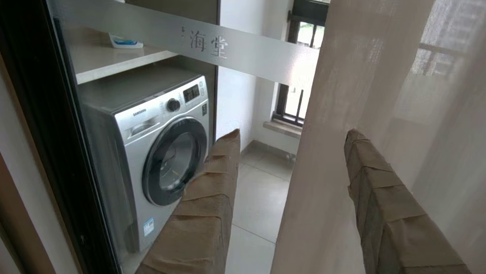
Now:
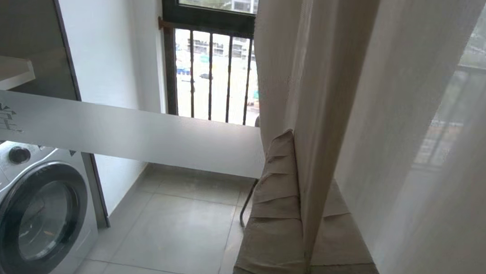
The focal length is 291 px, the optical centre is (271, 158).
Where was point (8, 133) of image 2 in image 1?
[216, 60]
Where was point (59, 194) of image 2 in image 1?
[187, 146]
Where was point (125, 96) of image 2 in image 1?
[247, 76]
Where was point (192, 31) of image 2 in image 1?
[316, 26]
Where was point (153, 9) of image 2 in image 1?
[286, 3]
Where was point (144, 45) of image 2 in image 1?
[271, 35]
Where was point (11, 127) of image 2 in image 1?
[221, 54]
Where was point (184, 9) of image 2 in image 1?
[311, 4]
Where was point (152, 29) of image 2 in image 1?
[281, 21]
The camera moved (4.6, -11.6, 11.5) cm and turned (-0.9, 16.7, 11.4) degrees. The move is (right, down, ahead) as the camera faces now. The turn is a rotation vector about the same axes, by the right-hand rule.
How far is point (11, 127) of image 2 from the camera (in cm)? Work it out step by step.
Match in image 1: (221, 54)
Lens distortion: small
Without the rotation = (221, 54) rotated by (0.9, -16.7, -11.4) degrees = (103, 59)
Shift in x = 103 - 11 = 92 px
Pixels from centre = 103 - 271 = -168 px
Depth = (focal length * move right - pixels from centre * move ahead) / shift = (291 * 4.6 - (-168) * 11.5) / 92 = (1338.6 - (-1932)) / 92 = 3270.6 / 92 = 35.5 cm
